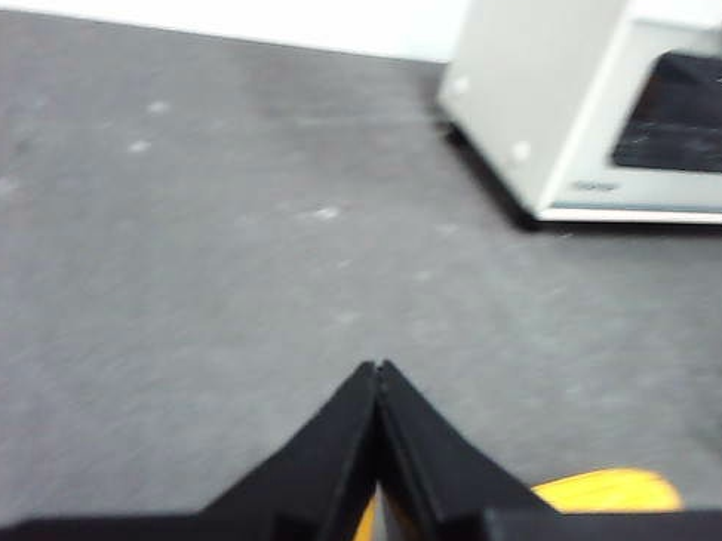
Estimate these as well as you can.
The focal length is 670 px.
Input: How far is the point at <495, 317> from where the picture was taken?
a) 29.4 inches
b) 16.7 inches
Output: b
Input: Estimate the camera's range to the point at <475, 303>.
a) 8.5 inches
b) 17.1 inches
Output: b
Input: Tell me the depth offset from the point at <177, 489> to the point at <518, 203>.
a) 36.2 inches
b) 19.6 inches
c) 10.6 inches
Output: c
